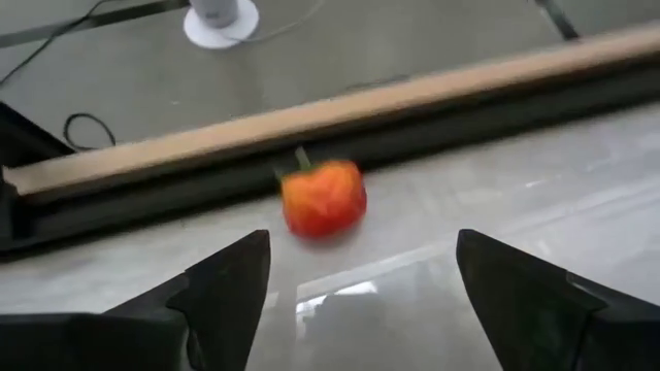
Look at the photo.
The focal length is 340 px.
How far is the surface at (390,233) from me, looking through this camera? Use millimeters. 142
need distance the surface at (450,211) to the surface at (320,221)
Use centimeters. 6.0
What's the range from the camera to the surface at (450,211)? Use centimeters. 14.5
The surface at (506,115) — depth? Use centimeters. 14.8
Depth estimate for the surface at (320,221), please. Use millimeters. 121
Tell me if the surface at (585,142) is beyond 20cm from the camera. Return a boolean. False
